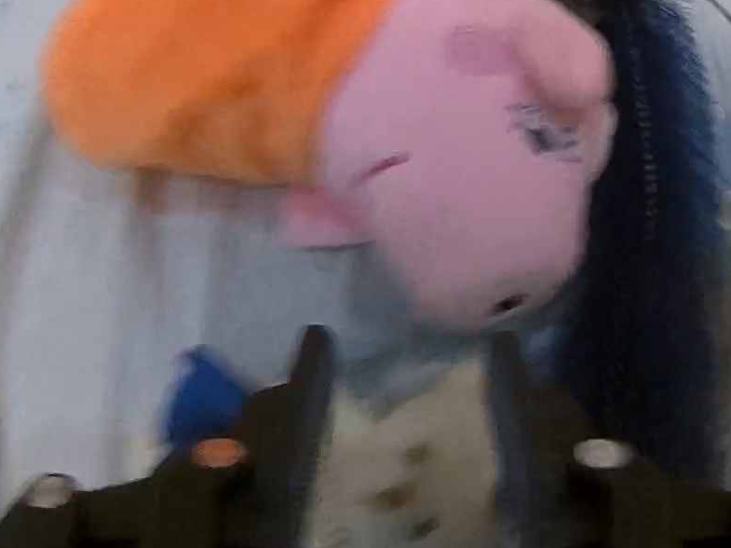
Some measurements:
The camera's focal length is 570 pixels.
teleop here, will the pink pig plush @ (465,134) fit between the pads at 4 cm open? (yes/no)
no
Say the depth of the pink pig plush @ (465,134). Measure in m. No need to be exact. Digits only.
0.14
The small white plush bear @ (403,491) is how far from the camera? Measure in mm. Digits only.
152
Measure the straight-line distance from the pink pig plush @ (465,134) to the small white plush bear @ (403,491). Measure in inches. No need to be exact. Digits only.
4
